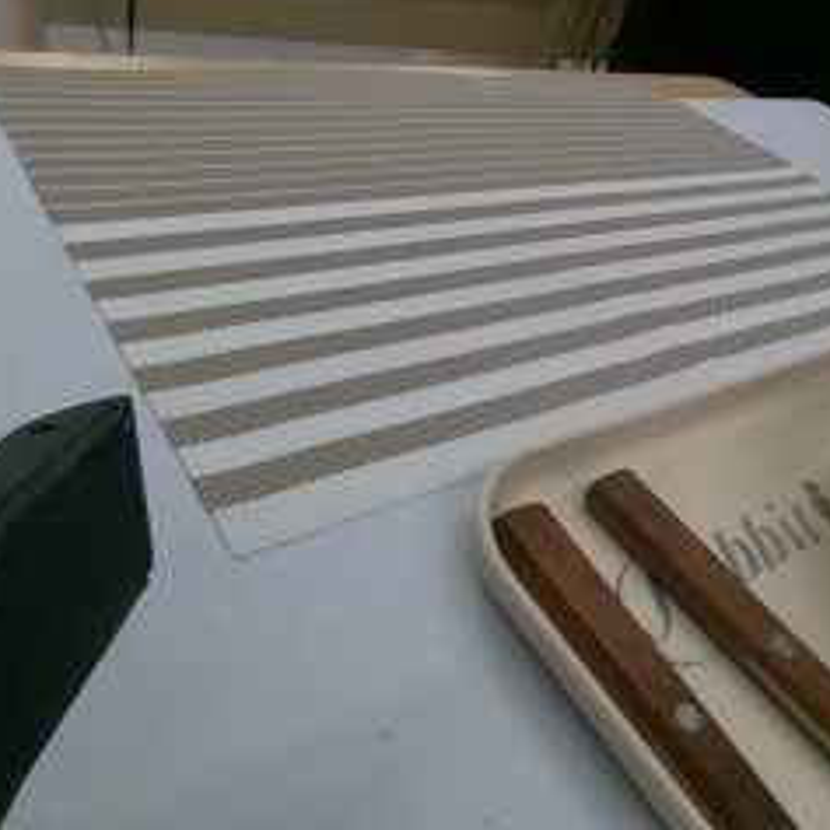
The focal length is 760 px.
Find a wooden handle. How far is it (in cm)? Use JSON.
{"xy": [614, 646], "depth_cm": 16.6}
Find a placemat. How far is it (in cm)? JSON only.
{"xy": [418, 264], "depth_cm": 29.6}
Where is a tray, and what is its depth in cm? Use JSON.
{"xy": [758, 453], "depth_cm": 25.1}
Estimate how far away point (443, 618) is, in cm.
17.8
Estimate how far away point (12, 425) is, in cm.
19.2
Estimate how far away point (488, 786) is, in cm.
15.1
